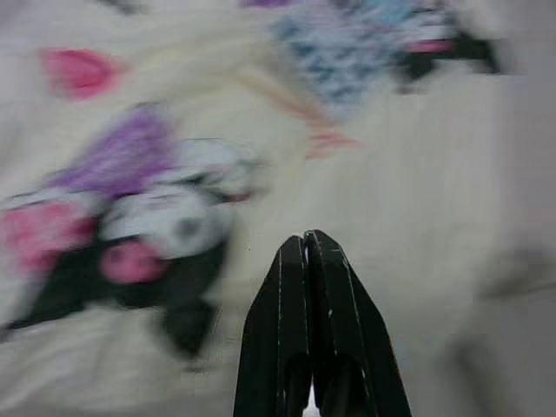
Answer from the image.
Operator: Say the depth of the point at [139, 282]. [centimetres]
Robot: 31.2 cm
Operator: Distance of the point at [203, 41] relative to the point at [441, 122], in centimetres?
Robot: 30.9 cm
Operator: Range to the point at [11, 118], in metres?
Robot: 0.356 m
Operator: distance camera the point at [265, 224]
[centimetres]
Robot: 34.1 cm
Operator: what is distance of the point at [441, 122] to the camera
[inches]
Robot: 15.4 in
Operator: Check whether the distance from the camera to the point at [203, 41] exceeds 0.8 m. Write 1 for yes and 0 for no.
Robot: 0
